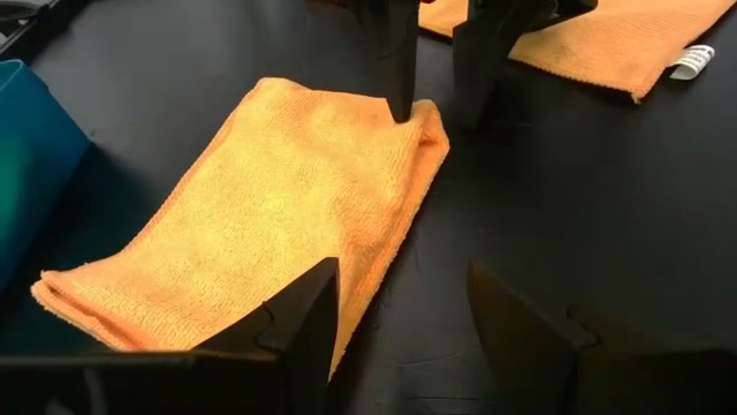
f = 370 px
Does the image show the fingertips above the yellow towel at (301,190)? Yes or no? no
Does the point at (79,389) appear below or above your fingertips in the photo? below
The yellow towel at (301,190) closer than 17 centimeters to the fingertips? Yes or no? yes
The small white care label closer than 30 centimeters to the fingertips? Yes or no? yes
